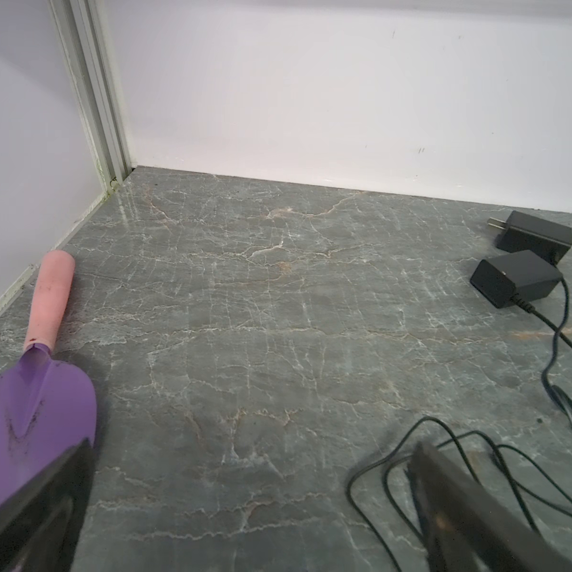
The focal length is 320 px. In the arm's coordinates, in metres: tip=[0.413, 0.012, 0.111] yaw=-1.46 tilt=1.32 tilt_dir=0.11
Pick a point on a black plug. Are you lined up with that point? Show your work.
Black plug: pixel (509, 277)
Spot straight below the gripper: (238, 552)
Offset right in the image ≈ 0.214 m
Offset up in the image ≈ 0.155 m
Image right, in the arm's axes = (cos(yaw), sin(yaw)) = (cos(-1.46), sin(-1.46)) = (0.111, -0.994)
Image up, in the arm's axes = (-sin(yaw), cos(yaw)) = (0.994, 0.111)
Move = offset right * image right + offset up * image up = 0.214 * (0.111, -0.994) + 0.155 * (0.994, 0.111) = (0.178, -0.196) m
New position = tip + move = (0.413, 0.012) + (0.178, -0.196) = (0.591, -0.184) m
Length of the move = sqrt(0.178^2 + (-0.196)^2) = 0.265 m
Lined up (within 0.02 m)? 0.265 >= 0.02, so no
